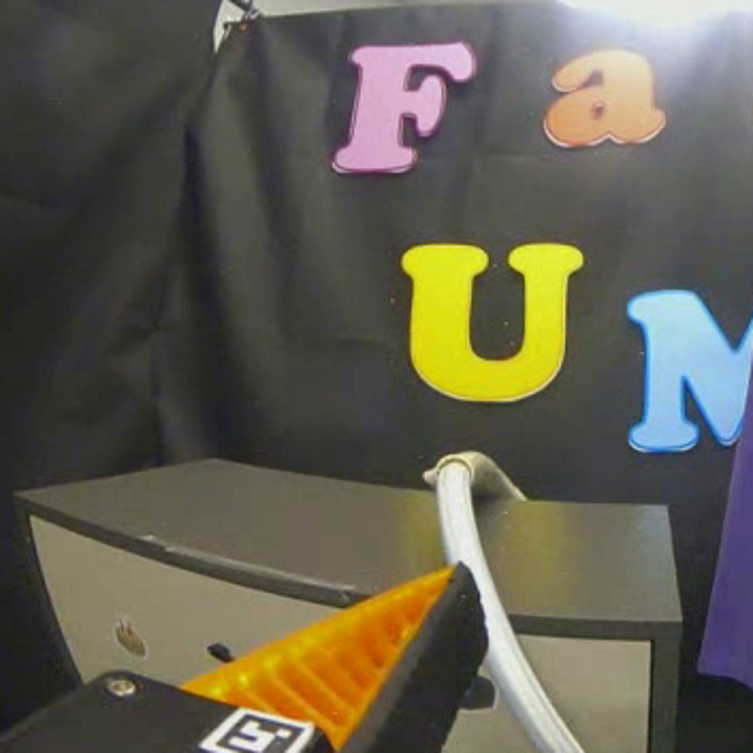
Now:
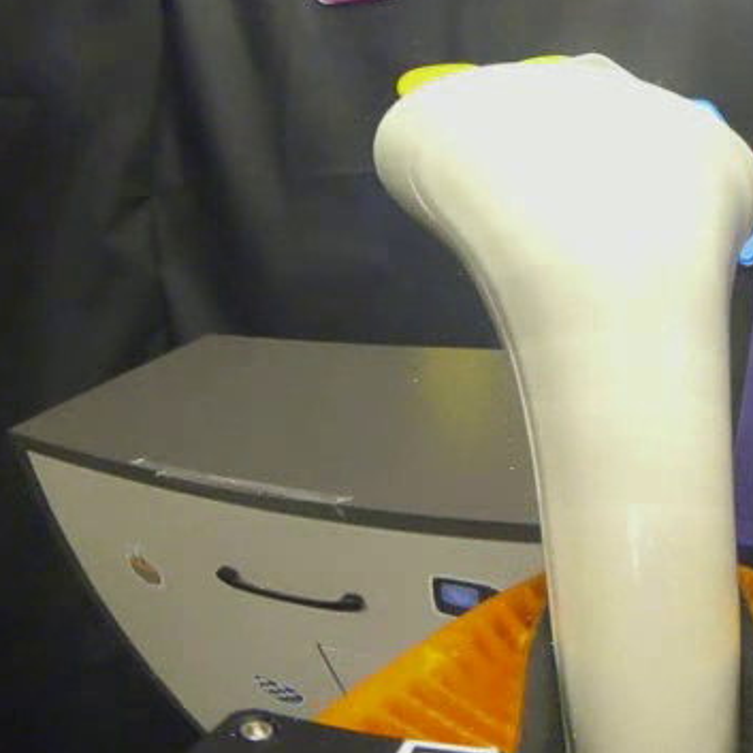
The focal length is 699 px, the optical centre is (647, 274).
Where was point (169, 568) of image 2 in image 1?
[156, 640]
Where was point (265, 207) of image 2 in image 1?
[265, 356]
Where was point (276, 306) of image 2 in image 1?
[265, 451]
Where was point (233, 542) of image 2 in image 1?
[229, 629]
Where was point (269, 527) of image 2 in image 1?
[269, 616]
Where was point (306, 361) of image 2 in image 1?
[304, 490]
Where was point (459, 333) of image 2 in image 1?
hidden
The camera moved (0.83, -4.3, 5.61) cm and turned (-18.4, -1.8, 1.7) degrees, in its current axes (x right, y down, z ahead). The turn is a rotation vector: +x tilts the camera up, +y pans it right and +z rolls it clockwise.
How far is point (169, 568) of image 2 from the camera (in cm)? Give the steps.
Same point in image 1: (156, 640)
Lens distortion: too large to triangulate
Depth by eye ~ 35.9 cm
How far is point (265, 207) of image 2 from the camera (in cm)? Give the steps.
Same point in image 1: (265, 356)
Lens distortion: too large to triangulate
Depth by eye ~ 101.2 cm
